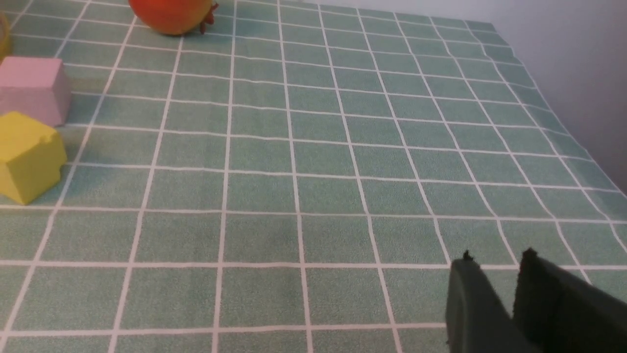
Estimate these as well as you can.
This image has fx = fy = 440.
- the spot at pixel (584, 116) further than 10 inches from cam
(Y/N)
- Y.
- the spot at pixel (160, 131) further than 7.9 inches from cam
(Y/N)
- Y.
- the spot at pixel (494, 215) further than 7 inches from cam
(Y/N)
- Y.
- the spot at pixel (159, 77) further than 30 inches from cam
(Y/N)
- N.
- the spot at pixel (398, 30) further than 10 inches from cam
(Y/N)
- Y.
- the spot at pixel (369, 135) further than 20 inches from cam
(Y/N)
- N.
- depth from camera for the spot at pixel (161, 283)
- 10 inches.
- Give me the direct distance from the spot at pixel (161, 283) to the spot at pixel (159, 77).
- 8 inches.
